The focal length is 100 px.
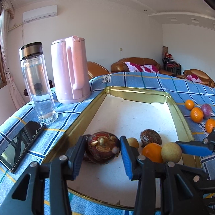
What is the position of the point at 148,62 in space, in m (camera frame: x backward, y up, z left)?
(-2.875, 1.462, -1.333)

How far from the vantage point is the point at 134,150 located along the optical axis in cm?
8.8

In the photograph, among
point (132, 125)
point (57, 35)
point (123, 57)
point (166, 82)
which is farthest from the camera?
point (123, 57)

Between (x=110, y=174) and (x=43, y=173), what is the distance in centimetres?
9.3

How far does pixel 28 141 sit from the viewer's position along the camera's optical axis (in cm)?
16.8

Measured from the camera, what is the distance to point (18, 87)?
1504 mm

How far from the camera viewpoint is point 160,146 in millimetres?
119

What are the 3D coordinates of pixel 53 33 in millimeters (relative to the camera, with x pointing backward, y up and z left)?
(-1546, 1679, 1154)

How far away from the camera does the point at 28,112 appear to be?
0.817ft

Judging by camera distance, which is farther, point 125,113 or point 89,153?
point 125,113

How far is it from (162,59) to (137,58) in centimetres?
183.5

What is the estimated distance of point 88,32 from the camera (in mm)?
1948

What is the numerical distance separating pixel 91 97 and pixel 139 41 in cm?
341.7

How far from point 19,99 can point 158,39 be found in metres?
5.056

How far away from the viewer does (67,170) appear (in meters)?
0.063

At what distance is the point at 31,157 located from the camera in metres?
0.138

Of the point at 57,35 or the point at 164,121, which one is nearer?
the point at 164,121
